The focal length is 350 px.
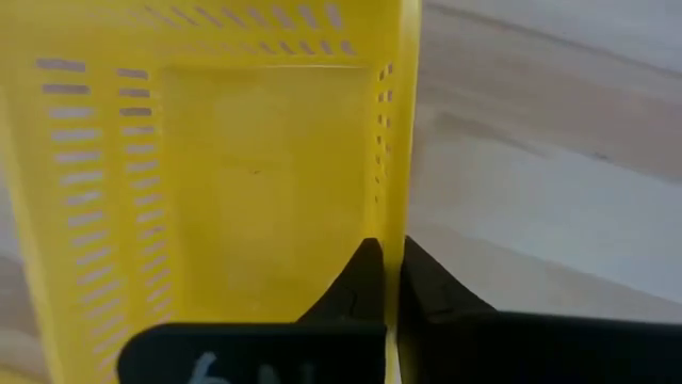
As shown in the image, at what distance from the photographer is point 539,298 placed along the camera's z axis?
0.149 m

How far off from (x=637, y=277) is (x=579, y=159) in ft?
0.191

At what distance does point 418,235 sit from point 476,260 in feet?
0.090

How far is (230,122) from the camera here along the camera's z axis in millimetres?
142

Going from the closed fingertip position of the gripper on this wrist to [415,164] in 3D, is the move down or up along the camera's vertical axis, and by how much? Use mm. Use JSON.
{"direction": "up", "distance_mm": 30}

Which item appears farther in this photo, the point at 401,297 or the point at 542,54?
the point at 542,54

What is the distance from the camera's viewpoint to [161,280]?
155 mm

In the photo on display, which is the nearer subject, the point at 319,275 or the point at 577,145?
the point at 577,145

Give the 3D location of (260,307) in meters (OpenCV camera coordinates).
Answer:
(-0.040, 0.054, 0.162)

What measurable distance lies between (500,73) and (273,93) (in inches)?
3.38

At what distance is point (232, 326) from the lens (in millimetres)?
36

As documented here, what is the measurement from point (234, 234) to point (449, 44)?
0.117 metres

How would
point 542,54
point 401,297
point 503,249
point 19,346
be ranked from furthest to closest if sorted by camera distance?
point 19,346 → point 503,249 → point 542,54 → point 401,297

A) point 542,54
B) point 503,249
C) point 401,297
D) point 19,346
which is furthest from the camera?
point 19,346

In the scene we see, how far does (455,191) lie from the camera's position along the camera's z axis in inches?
5.52

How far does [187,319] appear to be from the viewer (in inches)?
6.59

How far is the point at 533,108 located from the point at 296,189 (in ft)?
0.317

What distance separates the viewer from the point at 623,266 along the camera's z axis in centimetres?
14.1

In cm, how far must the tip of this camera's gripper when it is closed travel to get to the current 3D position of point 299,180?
5.2

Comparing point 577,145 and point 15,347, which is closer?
point 577,145

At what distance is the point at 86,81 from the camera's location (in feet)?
0.397

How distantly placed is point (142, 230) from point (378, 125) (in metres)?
0.108

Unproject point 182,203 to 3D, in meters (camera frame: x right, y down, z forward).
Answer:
(-0.073, 0.005, 0.155)

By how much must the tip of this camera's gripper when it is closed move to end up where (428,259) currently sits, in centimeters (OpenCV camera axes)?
(1.0, -0.2, -2.3)

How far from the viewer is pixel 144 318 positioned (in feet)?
0.482

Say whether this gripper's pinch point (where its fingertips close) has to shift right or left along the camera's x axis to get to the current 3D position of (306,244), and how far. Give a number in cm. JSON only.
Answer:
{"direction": "left", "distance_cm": 2.8}

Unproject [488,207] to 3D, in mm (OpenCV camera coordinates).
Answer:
(58, 6, 140)
